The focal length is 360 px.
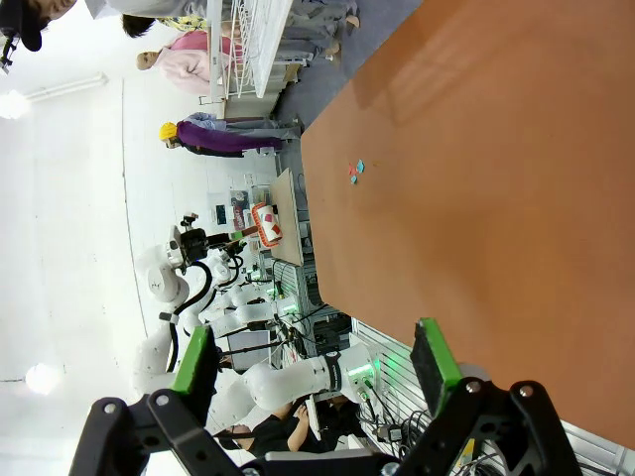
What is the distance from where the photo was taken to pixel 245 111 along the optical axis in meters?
3.290

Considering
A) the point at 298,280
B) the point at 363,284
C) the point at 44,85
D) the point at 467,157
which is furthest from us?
the point at 44,85

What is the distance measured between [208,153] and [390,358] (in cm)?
241.9

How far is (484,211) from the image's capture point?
466 mm

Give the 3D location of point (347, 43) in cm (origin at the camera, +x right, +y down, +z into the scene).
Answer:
(20.5, -139.8, 221.5)

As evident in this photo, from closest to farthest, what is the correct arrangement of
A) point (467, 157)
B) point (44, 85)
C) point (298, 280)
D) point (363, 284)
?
point (467, 157) < point (363, 284) < point (298, 280) < point (44, 85)

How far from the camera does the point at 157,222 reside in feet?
10.211

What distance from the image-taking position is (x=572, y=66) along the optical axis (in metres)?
0.274

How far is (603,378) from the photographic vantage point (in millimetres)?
279

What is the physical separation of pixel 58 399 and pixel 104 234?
5.954 feet

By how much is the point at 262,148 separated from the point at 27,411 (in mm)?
3743

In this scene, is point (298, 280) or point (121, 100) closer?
point (298, 280)

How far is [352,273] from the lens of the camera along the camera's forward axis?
1.040m

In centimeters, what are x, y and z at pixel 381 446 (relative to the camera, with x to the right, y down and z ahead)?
(21.3, 68.0, 106.7)

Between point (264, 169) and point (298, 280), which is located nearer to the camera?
point (298, 280)

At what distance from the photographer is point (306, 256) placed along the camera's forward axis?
204.7cm

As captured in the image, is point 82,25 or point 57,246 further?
point 57,246

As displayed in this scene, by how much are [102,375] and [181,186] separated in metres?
2.006

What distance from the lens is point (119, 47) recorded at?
2650 millimetres

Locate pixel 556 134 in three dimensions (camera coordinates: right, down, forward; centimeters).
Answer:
(26.1, -12.2, 32.1)

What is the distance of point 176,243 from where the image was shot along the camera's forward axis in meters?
0.987

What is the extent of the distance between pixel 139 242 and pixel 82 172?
934 millimetres

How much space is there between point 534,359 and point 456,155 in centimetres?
31.5
